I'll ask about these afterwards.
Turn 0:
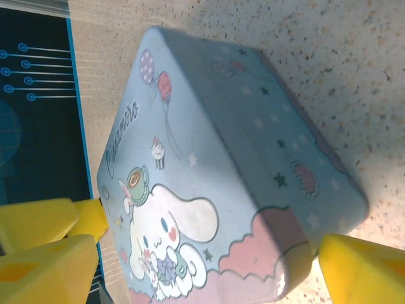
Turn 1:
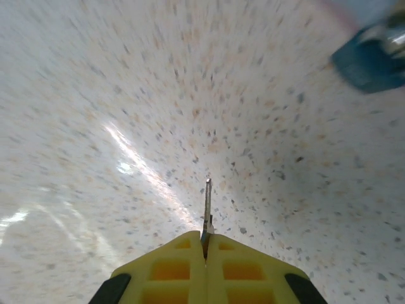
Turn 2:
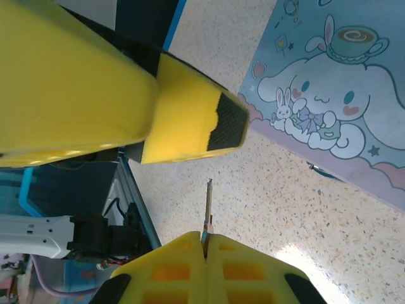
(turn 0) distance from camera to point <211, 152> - 94 mm
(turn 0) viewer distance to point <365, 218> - 120 mm
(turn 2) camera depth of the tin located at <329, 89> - 162 mm
